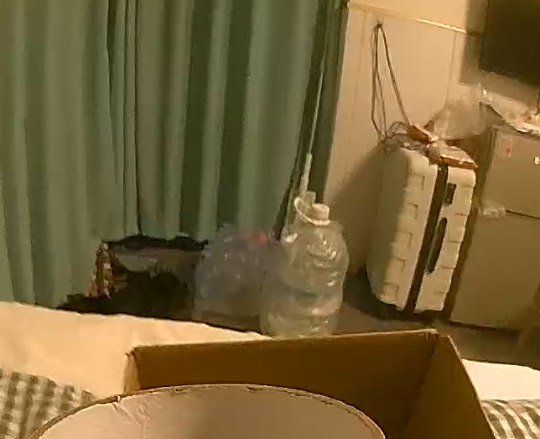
How far away from the viewer does the open cardboard box at <458, 419> sit (m)? Round it.
0.3 meters
How far do you reckon the small fridge at <516, 234> is from the open cardboard box at <458, 419> (m)? Round it.
1.8 meters
How much distance separates the camera from the point at <151, 310> (m)? Round it.
1.7 meters
